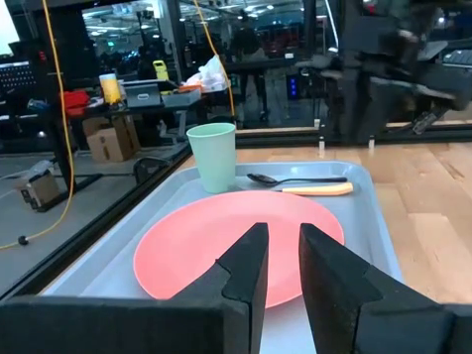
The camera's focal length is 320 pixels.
From the end effector fingertips to the tray at pixel (99, 277) it is 13.3 in.
